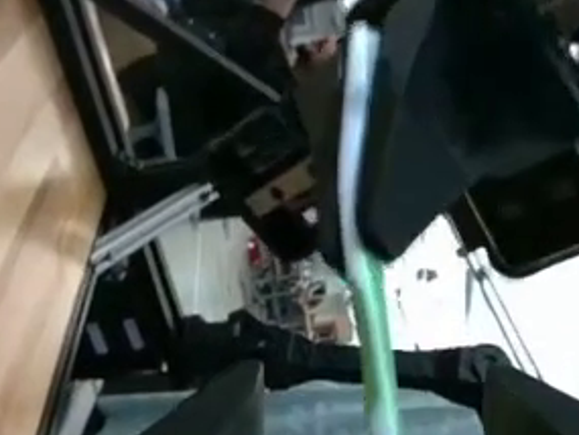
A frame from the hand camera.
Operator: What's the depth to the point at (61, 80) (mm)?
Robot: Roughly 682 mm.
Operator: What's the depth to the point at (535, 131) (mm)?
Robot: Roughly 174 mm.
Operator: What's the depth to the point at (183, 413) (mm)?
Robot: Roughly 81 mm.
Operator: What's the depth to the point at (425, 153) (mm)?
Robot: Roughly 158 mm.
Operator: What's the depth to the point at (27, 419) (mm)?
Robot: Roughly 463 mm.
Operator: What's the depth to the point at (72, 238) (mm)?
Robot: Roughly 625 mm.
